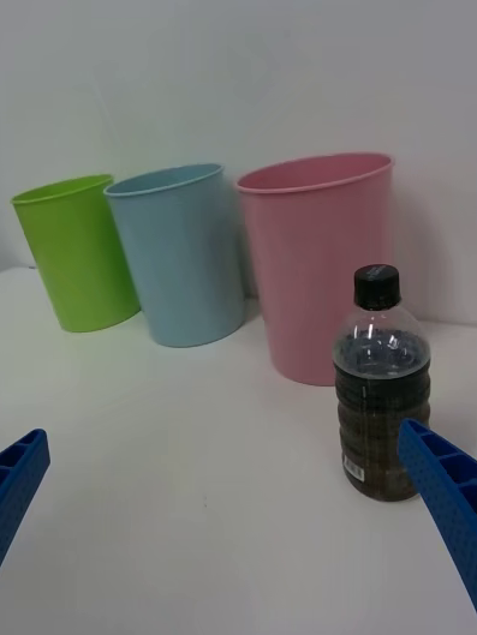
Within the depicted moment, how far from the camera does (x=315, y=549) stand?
0.35 m

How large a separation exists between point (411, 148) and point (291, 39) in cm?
19.1

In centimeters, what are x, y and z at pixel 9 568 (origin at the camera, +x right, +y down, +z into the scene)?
(-18.6, 20.4, 37.8)

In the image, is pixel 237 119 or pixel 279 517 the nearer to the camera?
pixel 279 517

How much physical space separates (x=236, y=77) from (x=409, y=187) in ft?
0.86

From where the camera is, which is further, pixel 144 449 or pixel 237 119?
pixel 237 119

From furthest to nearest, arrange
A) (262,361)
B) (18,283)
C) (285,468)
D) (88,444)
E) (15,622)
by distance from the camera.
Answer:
(18,283) → (262,361) → (88,444) → (285,468) → (15,622)

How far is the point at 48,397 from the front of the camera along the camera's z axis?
603 millimetres

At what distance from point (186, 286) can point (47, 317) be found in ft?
1.21

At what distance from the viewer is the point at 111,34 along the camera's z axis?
0.68m

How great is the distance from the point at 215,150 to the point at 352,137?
0.20m

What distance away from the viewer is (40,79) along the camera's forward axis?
798 millimetres

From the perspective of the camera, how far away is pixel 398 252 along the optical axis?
0.59 m

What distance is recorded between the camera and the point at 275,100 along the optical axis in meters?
0.59

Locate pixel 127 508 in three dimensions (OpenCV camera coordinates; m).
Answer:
(-0.098, 0.169, 0.417)

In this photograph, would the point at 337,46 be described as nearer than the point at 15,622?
No

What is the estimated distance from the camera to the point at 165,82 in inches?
26.15

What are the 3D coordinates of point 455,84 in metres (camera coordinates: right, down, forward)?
(0.222, -0.238, 0.478)

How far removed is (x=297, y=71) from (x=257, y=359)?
13.98 inches

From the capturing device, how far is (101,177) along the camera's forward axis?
79.2cm

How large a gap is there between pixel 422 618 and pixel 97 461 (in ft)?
1.03

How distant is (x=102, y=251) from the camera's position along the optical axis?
28.71 inches

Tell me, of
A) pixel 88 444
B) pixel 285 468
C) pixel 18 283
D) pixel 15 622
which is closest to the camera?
pixel 15 622
